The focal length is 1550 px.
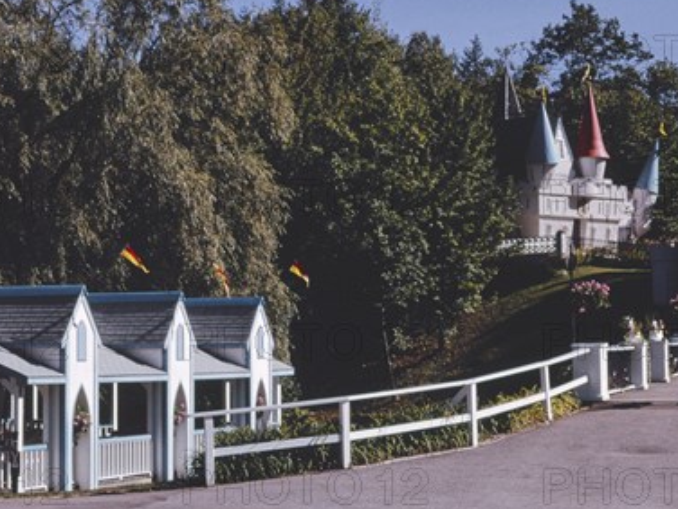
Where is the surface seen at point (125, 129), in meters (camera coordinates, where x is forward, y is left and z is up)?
(44.07, 6.05, 3.55)

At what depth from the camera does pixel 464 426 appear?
2809 centimetres

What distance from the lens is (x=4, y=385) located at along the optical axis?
95.8 feet

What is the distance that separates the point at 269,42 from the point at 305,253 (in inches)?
698

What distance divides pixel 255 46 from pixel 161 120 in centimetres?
542

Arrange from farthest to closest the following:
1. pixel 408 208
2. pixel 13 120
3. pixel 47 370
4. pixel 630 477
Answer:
pixel 408 208
pixel 13 120
pixel 47 370
pixel 630 477

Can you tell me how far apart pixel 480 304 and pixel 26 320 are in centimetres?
4486

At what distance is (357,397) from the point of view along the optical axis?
25450 mm

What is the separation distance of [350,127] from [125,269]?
81.8 feet

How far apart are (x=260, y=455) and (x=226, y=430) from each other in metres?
4.57

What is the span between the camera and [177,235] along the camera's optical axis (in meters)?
44.9

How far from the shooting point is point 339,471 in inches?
976

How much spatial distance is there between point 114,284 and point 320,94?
94.4 feet

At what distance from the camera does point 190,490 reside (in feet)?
78.8

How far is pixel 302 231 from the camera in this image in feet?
218

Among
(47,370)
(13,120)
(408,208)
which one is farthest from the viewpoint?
(408,208)

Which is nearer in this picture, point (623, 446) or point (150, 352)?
point (623, 446)

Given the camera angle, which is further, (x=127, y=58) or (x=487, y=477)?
(x=127, y=58)

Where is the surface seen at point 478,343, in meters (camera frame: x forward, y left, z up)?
(70.17, -6.31, -4.03)

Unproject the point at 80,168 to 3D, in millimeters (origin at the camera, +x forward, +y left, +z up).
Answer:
(45385, 7541, 2497)

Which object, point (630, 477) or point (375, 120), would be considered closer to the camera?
point (630, 477)

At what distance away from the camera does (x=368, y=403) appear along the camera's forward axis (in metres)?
67.6

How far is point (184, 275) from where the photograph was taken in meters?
45.9
